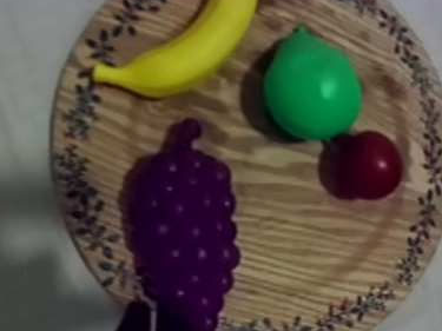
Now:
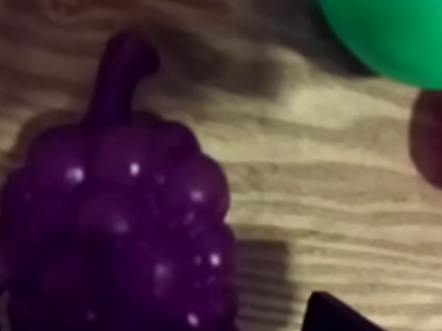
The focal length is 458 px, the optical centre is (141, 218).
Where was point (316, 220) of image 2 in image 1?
[273, 212]
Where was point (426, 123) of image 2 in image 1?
[327, 164]
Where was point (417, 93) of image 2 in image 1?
[321, 150]
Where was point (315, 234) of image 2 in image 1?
[272, 219]
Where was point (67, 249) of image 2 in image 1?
[171, 194]
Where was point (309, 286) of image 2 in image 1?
[271, 248]
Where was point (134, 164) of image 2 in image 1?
[197, 162]
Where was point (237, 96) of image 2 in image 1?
[233, 151]
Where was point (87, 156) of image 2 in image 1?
[178, 161]
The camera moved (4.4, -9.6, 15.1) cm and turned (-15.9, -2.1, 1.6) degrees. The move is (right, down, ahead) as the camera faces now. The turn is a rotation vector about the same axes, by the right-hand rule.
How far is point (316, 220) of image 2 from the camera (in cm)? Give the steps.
Match in image 1: (273, 212)
Lens distortion: too large to triangulate
Depth by eye ≈ 15.5 cm
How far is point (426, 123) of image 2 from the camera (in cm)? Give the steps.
Match in image 1: (327, 164)
Lens distortion: too large to triangulate
Depth by eye ≈ 14.5 cm
